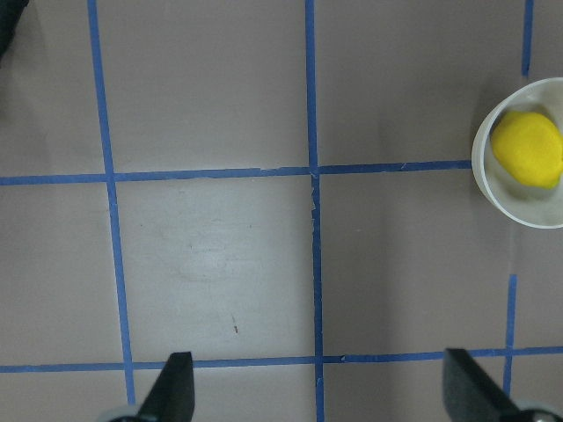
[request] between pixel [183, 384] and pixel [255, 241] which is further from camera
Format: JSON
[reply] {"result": "pixel [255, 241]"}
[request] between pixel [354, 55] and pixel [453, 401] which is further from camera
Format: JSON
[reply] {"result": "pixel [354, 55]"}
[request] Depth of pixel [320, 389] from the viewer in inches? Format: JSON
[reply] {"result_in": 20.6}
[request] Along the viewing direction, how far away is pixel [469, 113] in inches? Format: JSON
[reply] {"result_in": 18.5}
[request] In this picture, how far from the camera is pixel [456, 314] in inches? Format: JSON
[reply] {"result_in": 20.0}
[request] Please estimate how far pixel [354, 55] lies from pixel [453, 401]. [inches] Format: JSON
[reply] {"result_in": 15.9}
